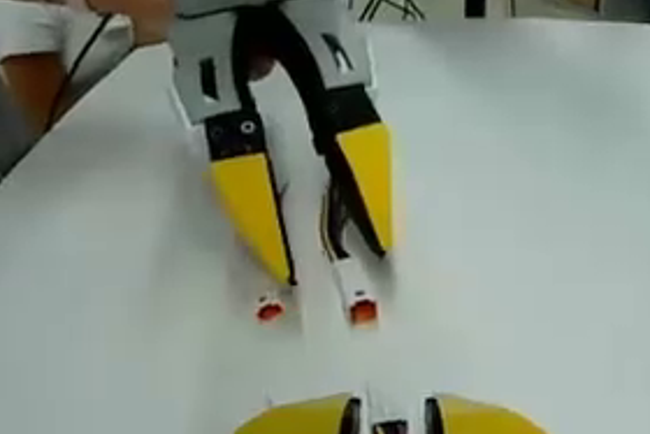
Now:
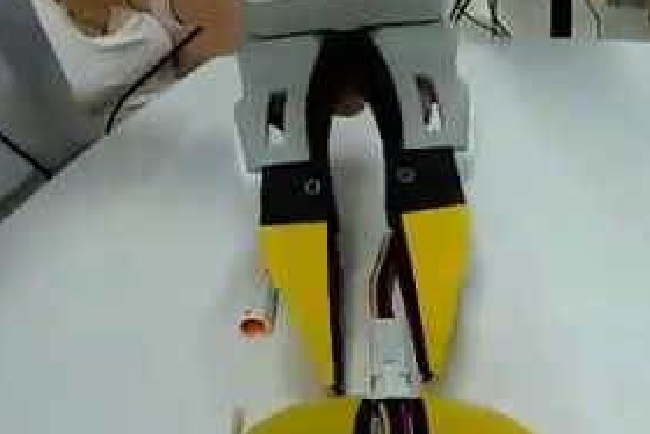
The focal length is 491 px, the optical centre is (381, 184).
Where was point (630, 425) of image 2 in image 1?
[599, 363]
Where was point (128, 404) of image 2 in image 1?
[141, 403]
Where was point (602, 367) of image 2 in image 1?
[566, 317]
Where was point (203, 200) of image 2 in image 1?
[161, 193]
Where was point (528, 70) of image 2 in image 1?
[447, 48]
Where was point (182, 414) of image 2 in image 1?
[198, 404]
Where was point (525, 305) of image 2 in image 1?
[490, 269]
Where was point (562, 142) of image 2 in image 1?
[495, 119]
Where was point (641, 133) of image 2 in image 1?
[566, 108]
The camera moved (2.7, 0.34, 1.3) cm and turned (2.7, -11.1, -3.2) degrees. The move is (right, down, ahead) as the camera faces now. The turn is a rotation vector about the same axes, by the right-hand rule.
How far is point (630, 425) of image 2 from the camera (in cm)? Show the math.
In image 1: (599, 363)
Lens distortion: too large to triangulate
Depth ≈ 11.8 cm
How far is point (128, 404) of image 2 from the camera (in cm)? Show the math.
In image 1: (141, 403)
Lens distortion: too large to triangulate
Depth ≈ 13.5 cm
